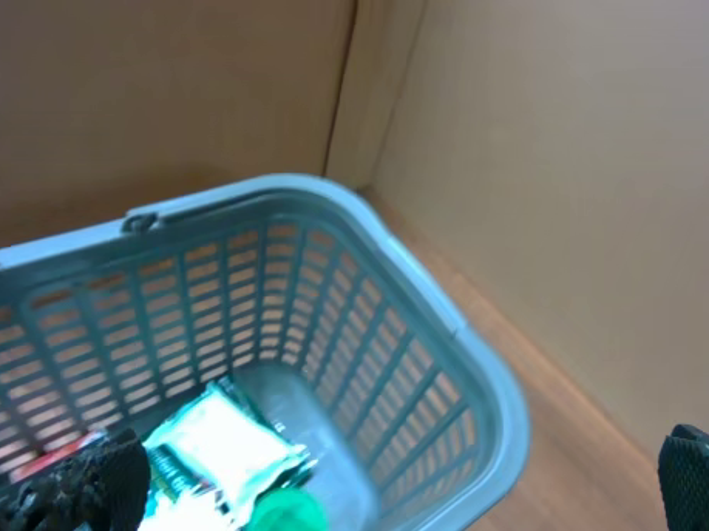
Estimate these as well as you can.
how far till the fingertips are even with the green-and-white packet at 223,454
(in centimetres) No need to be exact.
28 centimetres more.
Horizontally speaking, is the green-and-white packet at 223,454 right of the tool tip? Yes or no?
no
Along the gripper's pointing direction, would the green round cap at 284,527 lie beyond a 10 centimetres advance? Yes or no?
yes
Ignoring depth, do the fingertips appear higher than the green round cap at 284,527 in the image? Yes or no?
Yes.
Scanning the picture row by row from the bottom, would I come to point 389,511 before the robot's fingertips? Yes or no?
Yes.
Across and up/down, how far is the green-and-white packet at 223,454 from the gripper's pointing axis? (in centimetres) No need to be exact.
Move the gripper 17 centimetres to the left and 28 centimetres down.
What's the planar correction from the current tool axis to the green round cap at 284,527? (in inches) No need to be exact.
Aligning the claw with the green round cap at 284,527 in the gripper frame takes 4 inches to the left and 13 inches down.
